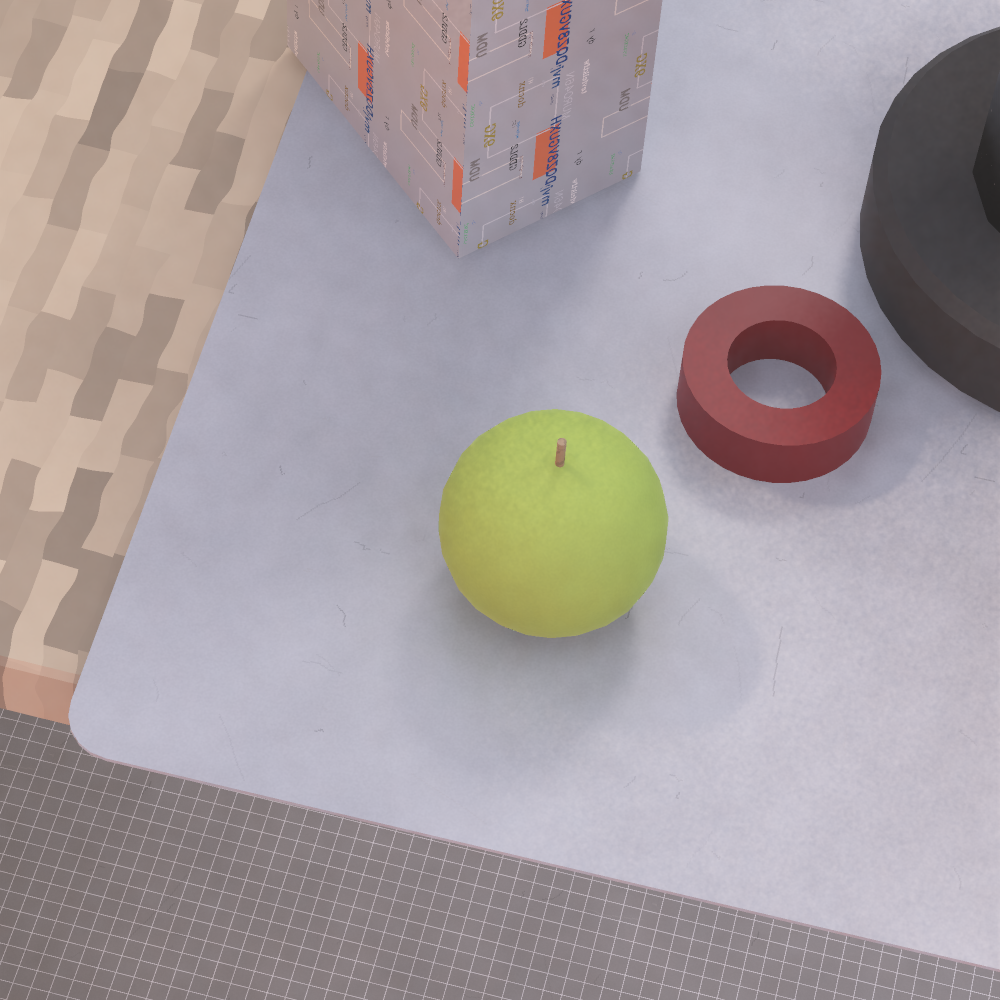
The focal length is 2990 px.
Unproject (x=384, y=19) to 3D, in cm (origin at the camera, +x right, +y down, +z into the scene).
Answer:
(-3.4, -14.1, 87.6)

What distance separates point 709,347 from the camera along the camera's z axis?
0.872 meters

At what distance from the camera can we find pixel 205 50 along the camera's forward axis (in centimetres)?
95.6

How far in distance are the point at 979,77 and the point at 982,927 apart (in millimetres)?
272

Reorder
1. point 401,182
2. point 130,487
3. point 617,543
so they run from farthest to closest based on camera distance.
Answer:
point 401,182
point 130,487
point 617,543

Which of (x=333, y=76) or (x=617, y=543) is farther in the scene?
(x=333, y=76)

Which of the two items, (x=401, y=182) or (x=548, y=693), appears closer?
(x=548, y=693)

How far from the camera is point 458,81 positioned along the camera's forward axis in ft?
2.787

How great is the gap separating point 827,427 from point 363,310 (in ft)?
0.476

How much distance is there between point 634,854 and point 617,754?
3.1 cm

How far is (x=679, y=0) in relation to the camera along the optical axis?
975 millimetres

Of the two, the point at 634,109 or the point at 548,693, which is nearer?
the point at 548,693

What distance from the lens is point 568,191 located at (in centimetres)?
91.7

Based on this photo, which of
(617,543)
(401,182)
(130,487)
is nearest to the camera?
(617,543)

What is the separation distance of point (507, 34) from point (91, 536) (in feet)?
0.604

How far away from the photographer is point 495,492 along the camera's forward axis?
2.619ft

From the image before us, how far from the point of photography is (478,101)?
85.4 centimetres

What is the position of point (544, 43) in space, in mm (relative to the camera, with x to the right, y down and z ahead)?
(13, -130, 851)

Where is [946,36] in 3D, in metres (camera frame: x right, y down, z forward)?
(0.145, -0.150, 0.971)

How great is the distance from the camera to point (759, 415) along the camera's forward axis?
85.9 cm

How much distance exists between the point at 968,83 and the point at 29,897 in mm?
893

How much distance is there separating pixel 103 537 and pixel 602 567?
0.150 m

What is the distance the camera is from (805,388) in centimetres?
88.9
